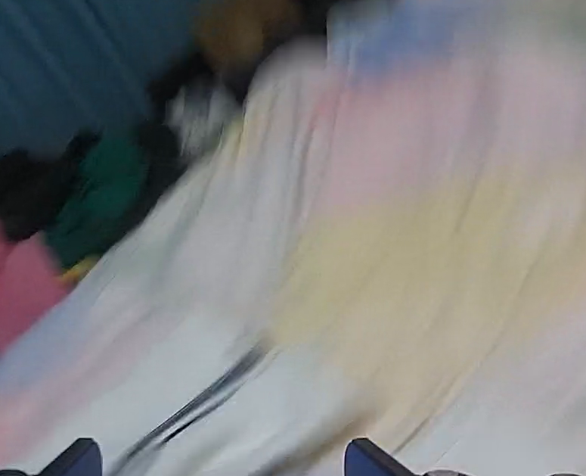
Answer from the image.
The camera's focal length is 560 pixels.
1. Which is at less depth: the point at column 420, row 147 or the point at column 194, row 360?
The point at column 194, row 360.
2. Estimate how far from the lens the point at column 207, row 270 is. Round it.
56 cm.
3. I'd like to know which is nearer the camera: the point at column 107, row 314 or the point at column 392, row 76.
The point at column 107, row 314.
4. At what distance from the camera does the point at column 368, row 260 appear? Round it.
48 cm.
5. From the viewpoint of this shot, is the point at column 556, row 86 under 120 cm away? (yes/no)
Yes.
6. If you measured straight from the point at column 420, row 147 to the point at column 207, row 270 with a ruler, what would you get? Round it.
25 cm.
